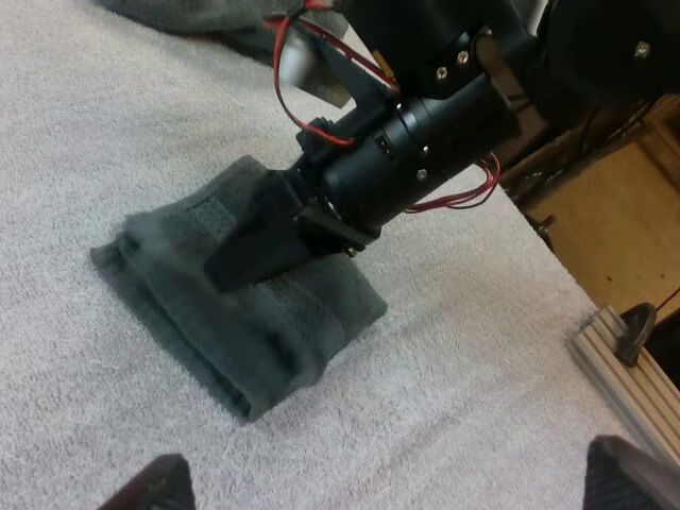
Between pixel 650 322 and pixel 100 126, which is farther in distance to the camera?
pixel 650 322

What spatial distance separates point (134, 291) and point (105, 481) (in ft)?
0.378

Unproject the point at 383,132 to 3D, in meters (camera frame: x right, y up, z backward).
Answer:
(0.015, 0.068, -0.330)

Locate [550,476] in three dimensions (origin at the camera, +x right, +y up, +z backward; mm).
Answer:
(162, -173, -536)

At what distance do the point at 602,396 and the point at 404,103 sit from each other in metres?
0.413

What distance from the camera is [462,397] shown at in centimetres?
52.3

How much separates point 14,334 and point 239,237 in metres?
0.139

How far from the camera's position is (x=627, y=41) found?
282 mm

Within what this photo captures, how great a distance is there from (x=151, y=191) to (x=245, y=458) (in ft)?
0.641

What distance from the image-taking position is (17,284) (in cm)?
38.1

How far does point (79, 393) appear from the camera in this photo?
371mm

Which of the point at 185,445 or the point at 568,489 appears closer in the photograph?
the point at 185,445

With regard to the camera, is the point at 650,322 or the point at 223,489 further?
the point at 650,322

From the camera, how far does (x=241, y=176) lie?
48.1cm

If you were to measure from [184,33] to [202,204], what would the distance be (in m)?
0.180

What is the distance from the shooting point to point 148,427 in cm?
38.3

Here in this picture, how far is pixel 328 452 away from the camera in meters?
0.438

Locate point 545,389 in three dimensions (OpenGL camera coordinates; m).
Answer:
(0.171, -0.110, -0.580)

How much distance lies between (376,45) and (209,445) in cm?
25.2

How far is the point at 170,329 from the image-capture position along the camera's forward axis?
0.413 meters

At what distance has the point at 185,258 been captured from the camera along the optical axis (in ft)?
1.387
